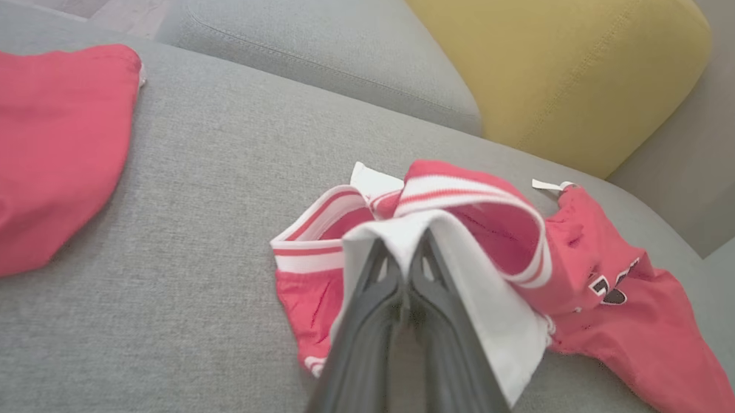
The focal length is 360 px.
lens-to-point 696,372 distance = 25.6 cm.
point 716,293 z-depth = 42.8 cm.
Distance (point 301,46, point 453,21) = 57.3 cm.
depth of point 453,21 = 93.7 cm.
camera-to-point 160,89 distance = 28.6 cm.
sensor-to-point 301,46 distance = 54.4 cm.
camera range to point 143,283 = 17.6 cm.
